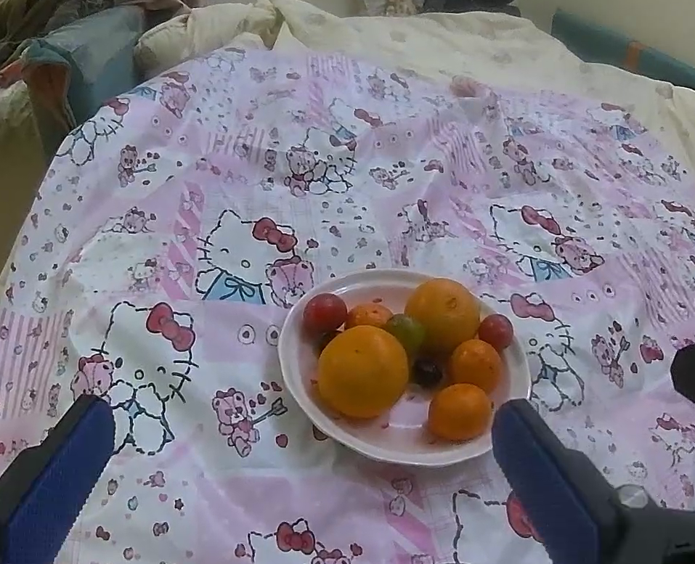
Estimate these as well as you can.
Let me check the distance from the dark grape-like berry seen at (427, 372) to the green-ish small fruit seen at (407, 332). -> approximately 0.038 metres
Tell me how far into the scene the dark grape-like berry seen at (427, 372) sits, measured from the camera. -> approximately 0.337 metres
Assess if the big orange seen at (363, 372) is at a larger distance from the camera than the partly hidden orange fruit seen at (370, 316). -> no
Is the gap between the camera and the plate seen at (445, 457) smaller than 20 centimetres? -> no
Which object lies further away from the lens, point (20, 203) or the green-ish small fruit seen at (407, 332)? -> point (20, 203)
